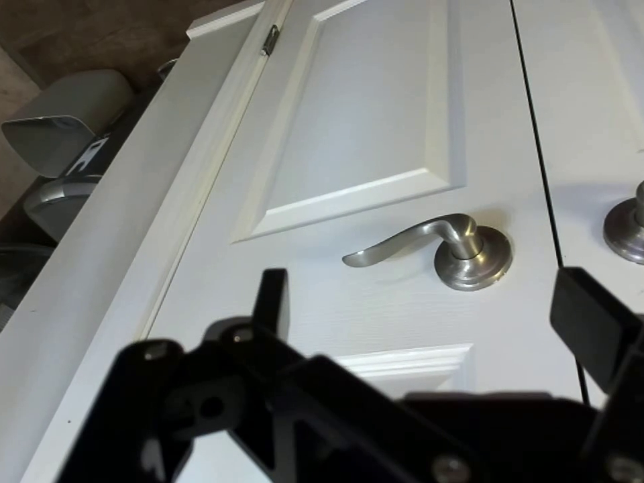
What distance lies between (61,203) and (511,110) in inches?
33.61

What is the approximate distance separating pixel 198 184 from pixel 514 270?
49.7cm

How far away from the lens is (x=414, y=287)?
438 mm

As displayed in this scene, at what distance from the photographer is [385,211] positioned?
1.727ft

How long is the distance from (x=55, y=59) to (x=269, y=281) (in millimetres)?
1627

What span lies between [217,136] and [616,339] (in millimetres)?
763

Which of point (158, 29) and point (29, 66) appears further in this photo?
point (29, 66)

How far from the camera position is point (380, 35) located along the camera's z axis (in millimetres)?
820

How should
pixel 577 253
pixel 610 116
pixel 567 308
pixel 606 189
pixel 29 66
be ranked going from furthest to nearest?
pixel 29 66 > pixel 610 116 > pixel 606 189 > pixel 577 253 > pixel 567 308

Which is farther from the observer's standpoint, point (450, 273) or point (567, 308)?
point (450, 273)

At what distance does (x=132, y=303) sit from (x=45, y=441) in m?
0.171

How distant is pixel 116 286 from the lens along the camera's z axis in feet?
2.176

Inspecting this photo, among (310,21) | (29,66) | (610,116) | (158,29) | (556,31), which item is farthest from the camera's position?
(29,66)

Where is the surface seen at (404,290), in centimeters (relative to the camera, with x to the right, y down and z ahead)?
(7.5, 4.5, 44.2)

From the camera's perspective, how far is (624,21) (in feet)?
1.840

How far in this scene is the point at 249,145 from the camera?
2.560 ft

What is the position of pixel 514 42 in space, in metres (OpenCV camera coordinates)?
(0.244, -0.253, 0.620)

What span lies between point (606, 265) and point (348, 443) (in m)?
0.357

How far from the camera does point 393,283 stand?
45.4 centimetres

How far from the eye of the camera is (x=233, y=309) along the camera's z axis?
538mm

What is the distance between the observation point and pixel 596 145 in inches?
17.72

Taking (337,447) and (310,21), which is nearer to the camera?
(337,447)

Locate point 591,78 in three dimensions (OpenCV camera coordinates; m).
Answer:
(0.286, -0.173, 0.517)
